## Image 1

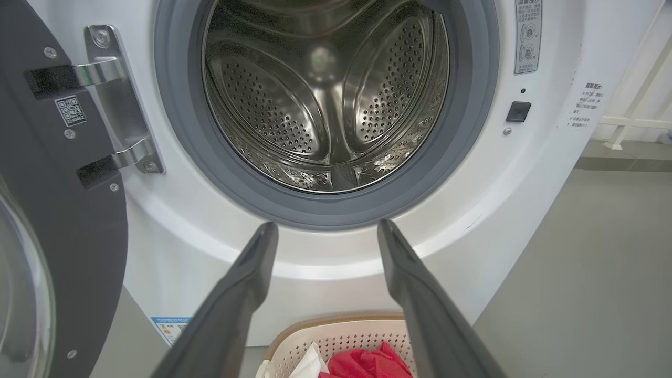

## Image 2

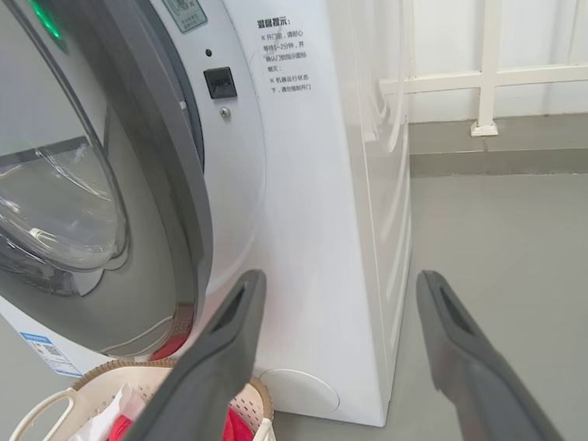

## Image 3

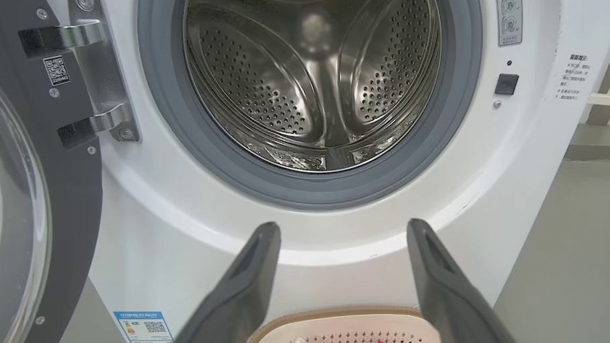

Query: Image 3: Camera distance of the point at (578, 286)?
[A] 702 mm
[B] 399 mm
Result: [A]
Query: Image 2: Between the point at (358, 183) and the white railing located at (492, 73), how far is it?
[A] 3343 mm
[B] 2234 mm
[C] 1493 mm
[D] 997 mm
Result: [D]
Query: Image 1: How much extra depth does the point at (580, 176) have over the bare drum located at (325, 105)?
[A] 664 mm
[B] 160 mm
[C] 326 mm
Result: [A]
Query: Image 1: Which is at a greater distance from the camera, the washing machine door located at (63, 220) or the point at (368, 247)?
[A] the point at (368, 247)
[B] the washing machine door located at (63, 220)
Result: [A]
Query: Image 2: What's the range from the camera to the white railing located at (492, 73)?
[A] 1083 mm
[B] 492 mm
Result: [A]
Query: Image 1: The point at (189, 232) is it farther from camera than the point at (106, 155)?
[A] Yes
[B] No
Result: [A]
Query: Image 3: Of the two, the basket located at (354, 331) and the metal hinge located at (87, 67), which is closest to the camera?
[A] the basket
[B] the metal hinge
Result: [B]
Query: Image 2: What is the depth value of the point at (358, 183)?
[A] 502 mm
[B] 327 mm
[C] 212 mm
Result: [B]
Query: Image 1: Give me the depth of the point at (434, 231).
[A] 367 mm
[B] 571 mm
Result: [A]
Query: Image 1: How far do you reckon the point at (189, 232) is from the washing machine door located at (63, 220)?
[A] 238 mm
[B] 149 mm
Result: [B]
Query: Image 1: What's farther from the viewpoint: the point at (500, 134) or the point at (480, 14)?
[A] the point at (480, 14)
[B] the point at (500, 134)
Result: [B]
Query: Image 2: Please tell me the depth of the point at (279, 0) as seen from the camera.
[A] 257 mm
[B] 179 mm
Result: [A]
